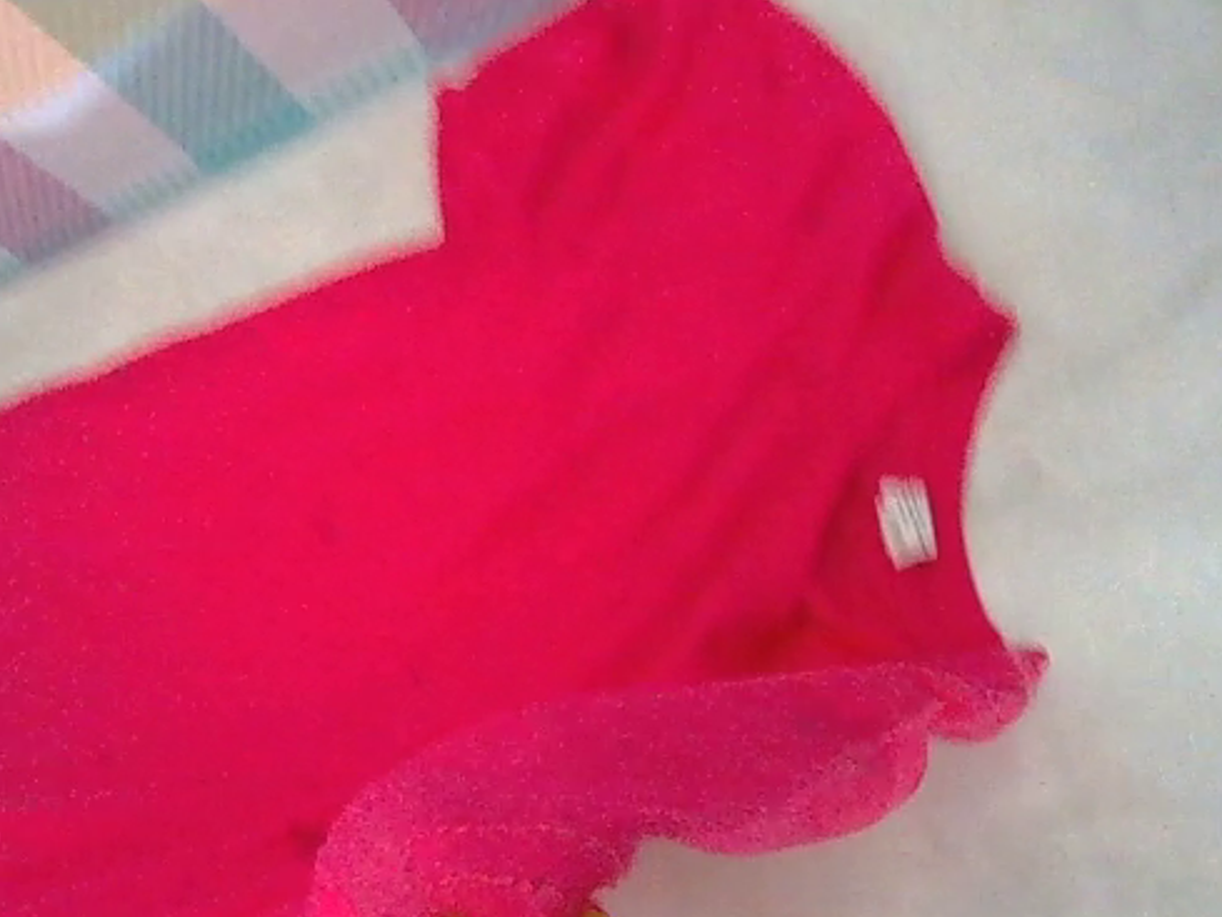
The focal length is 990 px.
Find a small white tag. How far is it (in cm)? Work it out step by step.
Location: (908, 520)
Opposite edges: (899, 478), (913, 567)
Size in the image = sqrt((913 - 899)^2 + (567 - 478)^2) = 90 px
True size ≈ 3.6 cm
Depth = focal length * true size / size in the image = 990 * 3.6 / 90 = 39.6 cm
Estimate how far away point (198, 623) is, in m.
0.531
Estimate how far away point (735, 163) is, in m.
0.444
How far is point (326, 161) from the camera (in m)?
0.577
